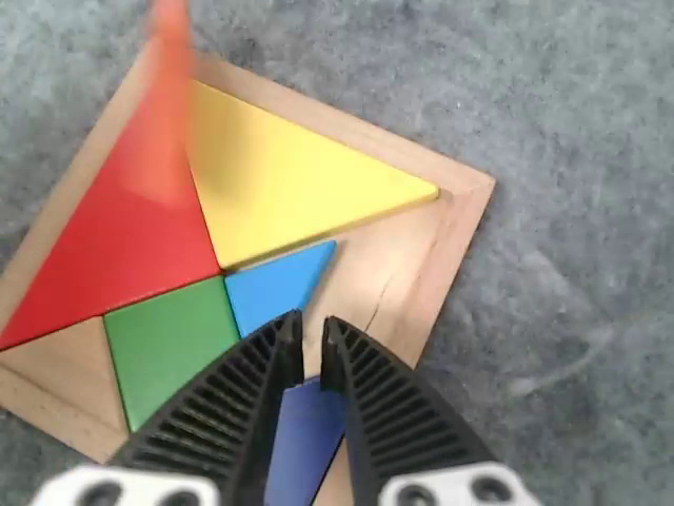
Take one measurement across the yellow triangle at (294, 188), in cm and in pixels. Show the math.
True size ≈ 4.4 cm
Edges: (264, 259), (318, 134)
Size in the image = √((318 - 264)² + (259 - 134)²) = 136 px
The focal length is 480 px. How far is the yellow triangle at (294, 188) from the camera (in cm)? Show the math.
Depth = focal length · true size / size in the image = 480 · 4.4 / 136 = 15.5 cm
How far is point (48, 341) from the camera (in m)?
0.149
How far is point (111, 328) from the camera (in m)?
0.147
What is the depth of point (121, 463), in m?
0.079
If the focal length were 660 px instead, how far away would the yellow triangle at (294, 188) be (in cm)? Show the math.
Depth = focal length · true size / size in the image = 660 · 4.4 / 136 = 21.4 cm
